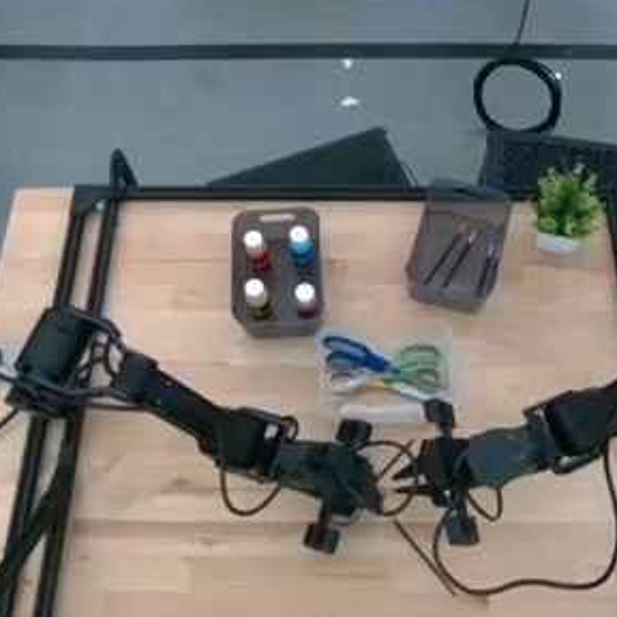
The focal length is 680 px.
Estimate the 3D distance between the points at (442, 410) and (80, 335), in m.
0.432
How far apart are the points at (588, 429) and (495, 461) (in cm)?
11.7
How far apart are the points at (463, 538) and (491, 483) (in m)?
0.072
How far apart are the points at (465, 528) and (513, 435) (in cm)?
14.0
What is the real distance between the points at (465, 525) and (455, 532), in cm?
1.6
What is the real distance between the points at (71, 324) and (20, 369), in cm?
6.5
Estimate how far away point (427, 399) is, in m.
0.848
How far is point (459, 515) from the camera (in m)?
0.784
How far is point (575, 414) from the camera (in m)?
0.760
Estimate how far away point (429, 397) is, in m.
0.849
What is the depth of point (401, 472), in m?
0.849
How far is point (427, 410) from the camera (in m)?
0.843
